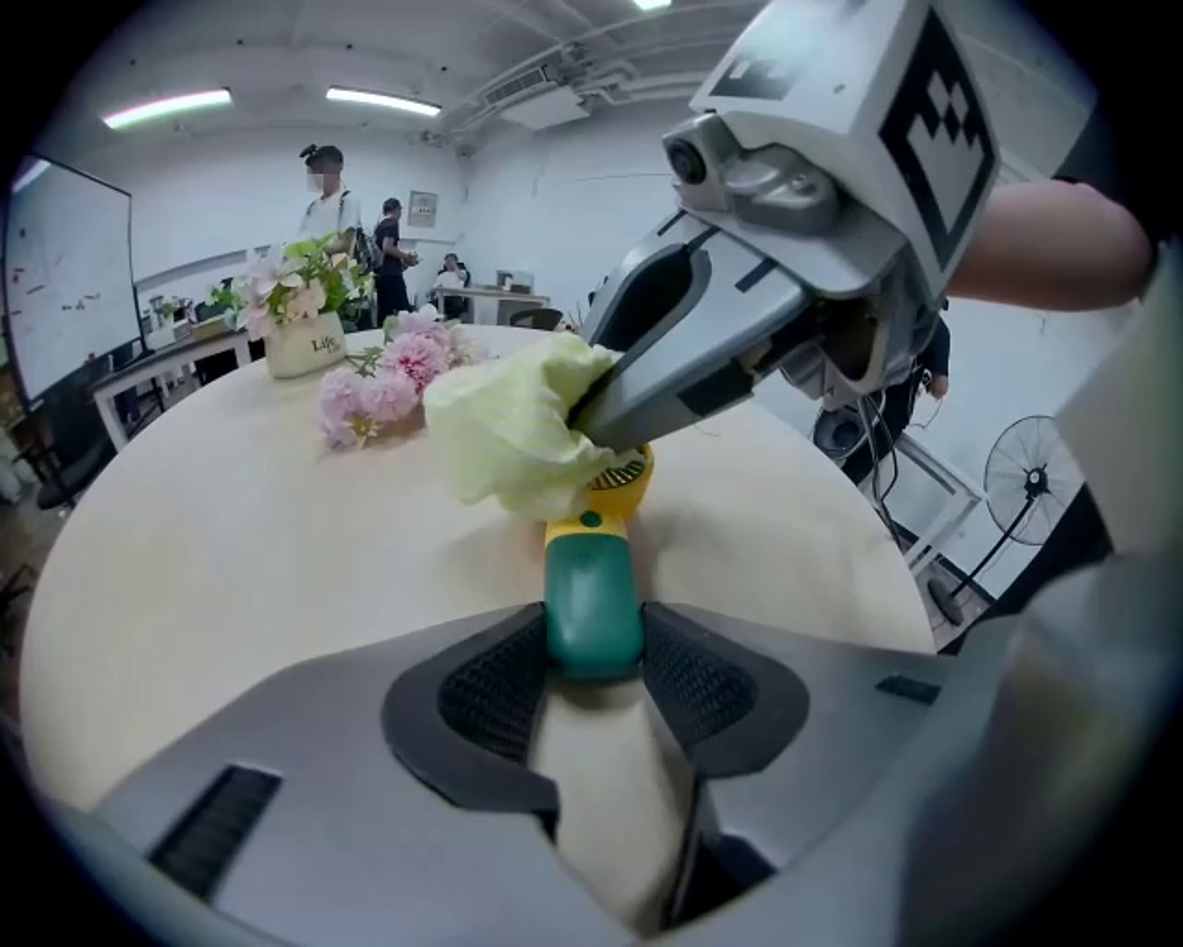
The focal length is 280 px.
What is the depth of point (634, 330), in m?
0.122
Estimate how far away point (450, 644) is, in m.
0.061
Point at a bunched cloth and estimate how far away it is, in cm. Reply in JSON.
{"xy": [512, 430], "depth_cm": 9.0}
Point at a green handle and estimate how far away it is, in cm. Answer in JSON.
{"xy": [594, 607], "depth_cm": 9.6}
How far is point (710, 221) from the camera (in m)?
0.078
